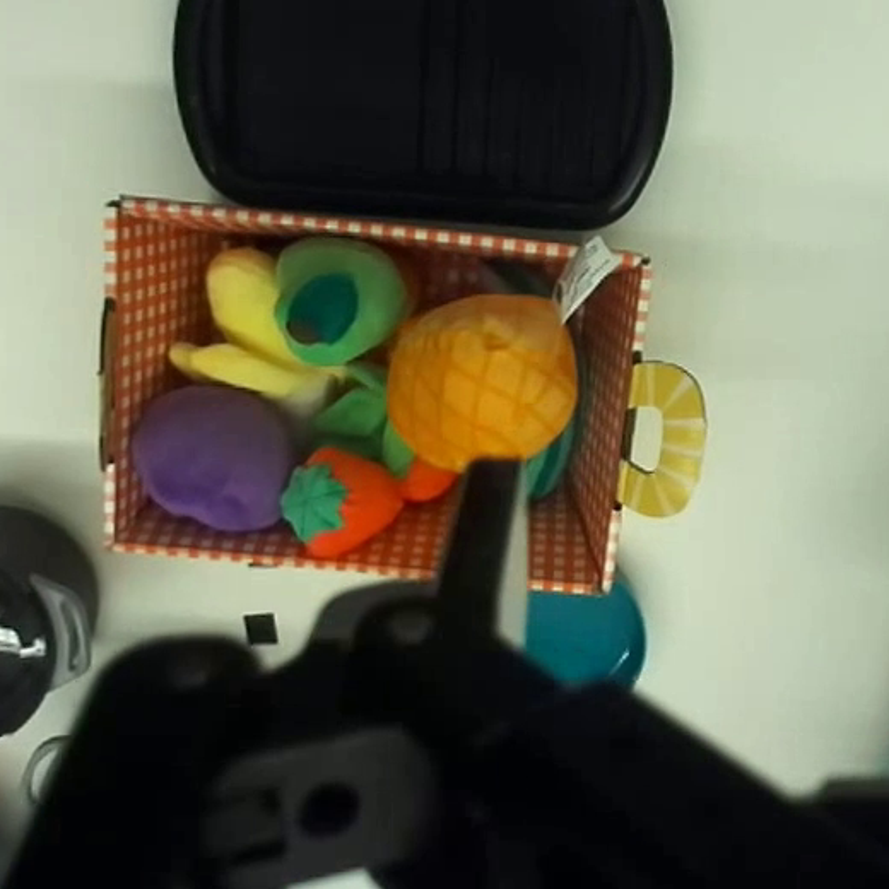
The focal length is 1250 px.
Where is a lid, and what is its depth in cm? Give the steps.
Pixel: (423, 58)
Opposite edges: (176, 49), (668, 89)
Apparent size = √((668 − 176)² + (89 − 49)²) = 494 px
Actual size ≈ 25.9 cm
Depth = focal length × actual size ÷ apparent size = 1250 × 25.9 ÷ 494 = 65.5 cm
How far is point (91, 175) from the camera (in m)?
0.691
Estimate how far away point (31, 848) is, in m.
0.089
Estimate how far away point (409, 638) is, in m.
0.114
